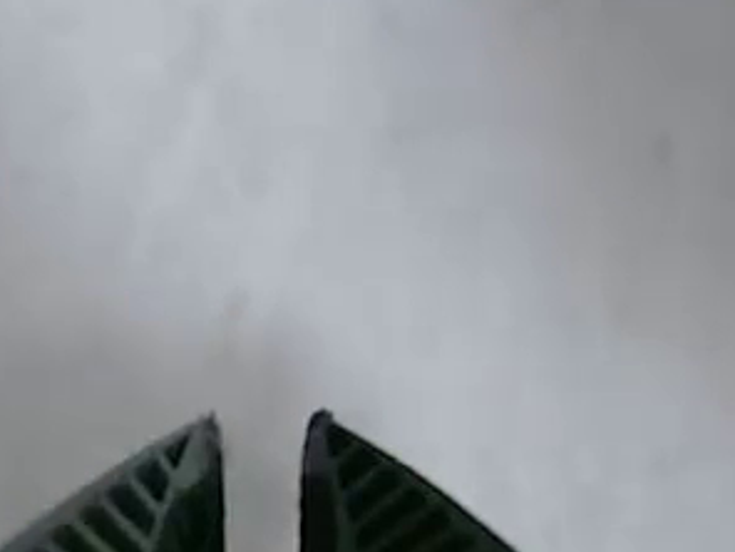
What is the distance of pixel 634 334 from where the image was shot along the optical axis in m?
0.15

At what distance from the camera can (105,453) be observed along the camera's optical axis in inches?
6.31

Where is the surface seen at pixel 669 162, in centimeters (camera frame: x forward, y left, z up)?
(15.5, -4.1, 1.5)

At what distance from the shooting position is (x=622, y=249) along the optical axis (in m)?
0.15

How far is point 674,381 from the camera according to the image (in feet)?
0.49

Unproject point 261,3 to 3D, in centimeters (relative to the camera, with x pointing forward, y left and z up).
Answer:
(17.1, 1.6, 4.2)

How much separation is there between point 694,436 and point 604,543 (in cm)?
1.8

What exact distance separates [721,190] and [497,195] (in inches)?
1.15

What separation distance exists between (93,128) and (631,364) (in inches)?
3.43

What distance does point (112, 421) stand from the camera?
6.35 inches

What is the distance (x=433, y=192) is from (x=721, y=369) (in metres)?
0.04

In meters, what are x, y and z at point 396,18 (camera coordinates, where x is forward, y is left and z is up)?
(0.167, -0.004, 0.038)

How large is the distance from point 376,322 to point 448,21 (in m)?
0.05

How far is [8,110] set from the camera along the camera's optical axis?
175 mm

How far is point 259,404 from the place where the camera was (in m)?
0.16

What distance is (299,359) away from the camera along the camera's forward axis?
15.8 centimetres

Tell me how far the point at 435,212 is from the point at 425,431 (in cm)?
3.1

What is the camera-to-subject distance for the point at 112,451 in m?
0.16
